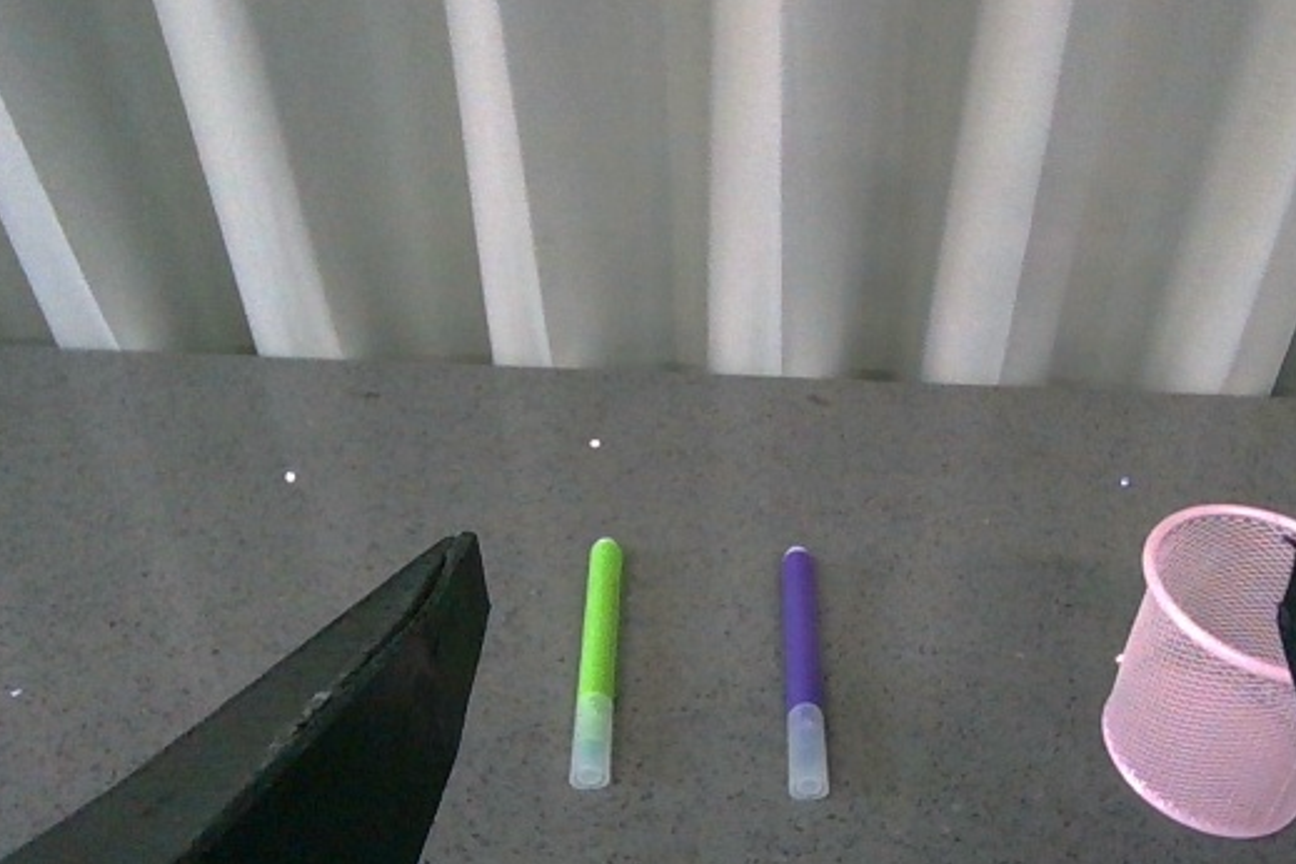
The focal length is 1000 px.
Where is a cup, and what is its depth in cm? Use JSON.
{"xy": [1219, 672], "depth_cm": 34.4}
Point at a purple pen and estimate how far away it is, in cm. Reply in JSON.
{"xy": [800, 667], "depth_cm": 43.8}
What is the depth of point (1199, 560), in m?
0.404
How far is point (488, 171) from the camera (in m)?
0.579
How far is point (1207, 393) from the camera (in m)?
0.674
